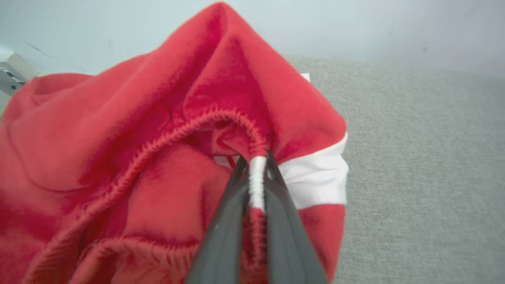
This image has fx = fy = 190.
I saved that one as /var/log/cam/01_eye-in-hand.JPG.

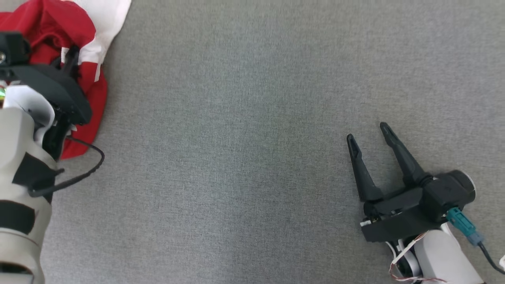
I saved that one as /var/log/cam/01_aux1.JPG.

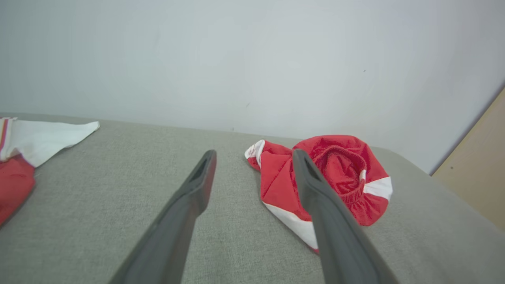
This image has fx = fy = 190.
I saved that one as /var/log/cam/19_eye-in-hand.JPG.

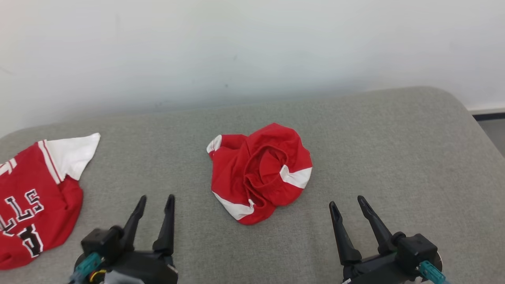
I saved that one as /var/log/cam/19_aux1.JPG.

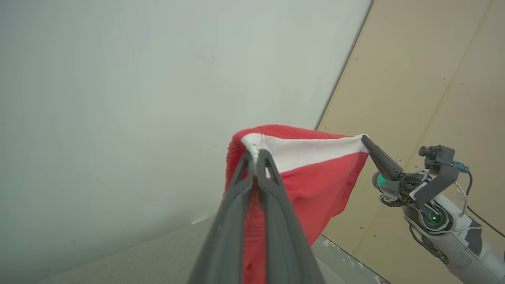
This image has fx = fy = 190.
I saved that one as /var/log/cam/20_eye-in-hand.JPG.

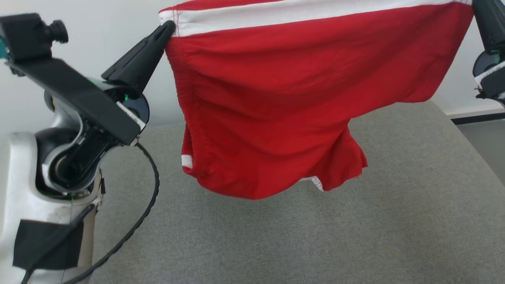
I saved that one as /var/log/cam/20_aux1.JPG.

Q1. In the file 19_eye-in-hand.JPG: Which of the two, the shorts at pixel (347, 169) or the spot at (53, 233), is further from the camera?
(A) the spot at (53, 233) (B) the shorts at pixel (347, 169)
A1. B

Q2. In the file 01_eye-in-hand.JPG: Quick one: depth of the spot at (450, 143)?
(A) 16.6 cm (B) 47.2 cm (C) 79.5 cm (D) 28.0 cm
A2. A

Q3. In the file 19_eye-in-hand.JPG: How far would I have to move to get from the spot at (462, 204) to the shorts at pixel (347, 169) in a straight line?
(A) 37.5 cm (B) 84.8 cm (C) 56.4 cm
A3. A

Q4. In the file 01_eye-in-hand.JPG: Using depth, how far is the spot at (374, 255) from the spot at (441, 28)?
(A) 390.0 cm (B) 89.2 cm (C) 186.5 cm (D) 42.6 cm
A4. D

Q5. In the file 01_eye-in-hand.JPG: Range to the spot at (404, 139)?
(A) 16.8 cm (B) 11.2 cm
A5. A

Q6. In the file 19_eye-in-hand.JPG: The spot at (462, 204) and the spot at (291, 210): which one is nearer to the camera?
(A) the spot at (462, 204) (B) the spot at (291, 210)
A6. B

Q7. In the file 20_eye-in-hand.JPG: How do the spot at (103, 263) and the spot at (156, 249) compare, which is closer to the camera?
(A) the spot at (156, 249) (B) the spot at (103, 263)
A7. B

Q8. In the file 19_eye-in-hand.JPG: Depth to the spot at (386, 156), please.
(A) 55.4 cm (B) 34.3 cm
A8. A

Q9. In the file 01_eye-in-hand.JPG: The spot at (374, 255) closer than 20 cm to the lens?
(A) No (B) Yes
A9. B

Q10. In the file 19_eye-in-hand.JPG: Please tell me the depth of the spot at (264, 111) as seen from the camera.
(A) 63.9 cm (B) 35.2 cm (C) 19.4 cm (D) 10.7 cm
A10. A

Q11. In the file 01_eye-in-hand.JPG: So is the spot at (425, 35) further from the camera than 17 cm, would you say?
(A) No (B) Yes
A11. B

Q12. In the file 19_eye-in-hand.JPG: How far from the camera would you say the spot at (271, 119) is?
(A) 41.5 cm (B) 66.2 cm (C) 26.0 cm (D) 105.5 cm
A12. B

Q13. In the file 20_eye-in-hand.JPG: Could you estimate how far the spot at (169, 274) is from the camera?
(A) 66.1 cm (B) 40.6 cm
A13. B

